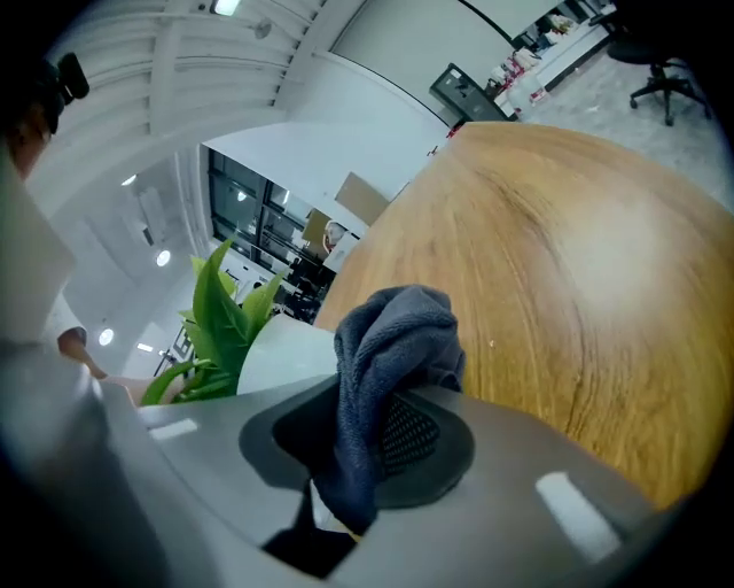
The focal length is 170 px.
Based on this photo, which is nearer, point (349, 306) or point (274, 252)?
point (349, 306)

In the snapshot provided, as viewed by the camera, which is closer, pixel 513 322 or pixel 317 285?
pixel 513 322

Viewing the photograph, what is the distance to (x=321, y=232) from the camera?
3842 mm

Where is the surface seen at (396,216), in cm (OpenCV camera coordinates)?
(11.7, -27.1, 59.5)

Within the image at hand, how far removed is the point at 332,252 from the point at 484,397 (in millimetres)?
3755

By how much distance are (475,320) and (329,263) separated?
12.965 feet

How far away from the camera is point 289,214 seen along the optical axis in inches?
165.12

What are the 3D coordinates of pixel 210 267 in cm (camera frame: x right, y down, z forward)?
(-14.1, -2.2, 12.8)

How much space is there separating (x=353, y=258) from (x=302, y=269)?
4.336 m

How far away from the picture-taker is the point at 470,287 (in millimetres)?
162

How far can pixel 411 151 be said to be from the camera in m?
2.224

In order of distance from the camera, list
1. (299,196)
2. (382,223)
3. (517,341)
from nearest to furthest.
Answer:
(517,341), (382,223), (299,196)

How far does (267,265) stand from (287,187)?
3769 mm

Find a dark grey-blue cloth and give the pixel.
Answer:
(395, 343)

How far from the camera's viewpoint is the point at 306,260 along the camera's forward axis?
476.7 cm

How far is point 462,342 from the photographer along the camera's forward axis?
0.139 meters

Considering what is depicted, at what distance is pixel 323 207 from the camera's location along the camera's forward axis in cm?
341.2

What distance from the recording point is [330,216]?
3548mm
